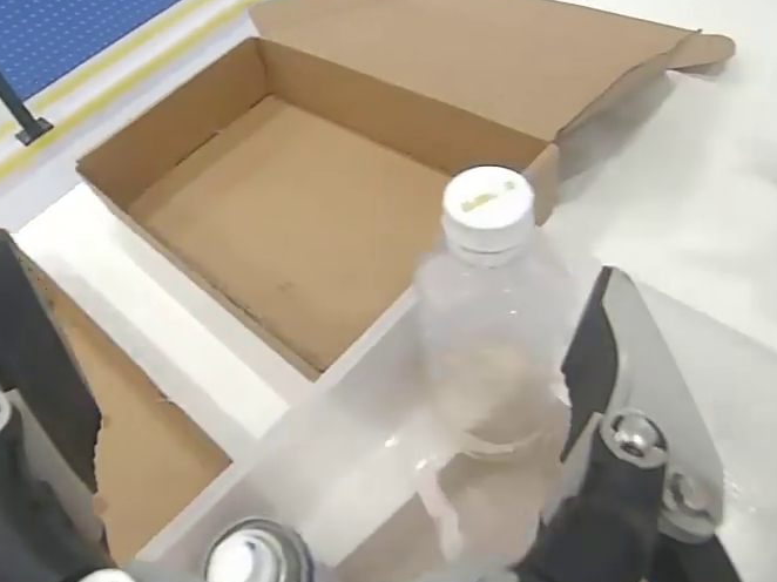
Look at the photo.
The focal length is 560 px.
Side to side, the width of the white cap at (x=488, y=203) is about 3.3 cm.
